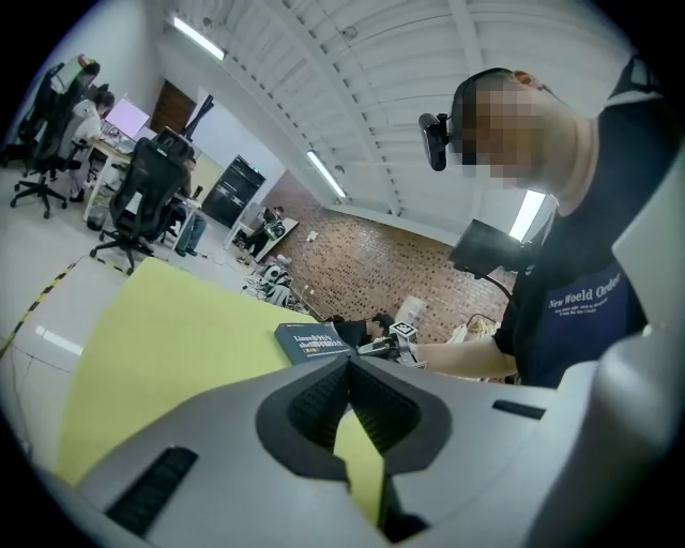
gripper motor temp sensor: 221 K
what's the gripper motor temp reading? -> 221 K
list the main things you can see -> book, yellow-green tabletop, office chairs, people, ceiling lights, brick wall
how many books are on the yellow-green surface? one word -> One
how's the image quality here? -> Strong fisheye distortion with dark corners, a bit soft, and one face is pixelated.
Please estimate how far pixel (273, 336) lies from the book at (314, 344). Use metres. Just the number. -> 0.11
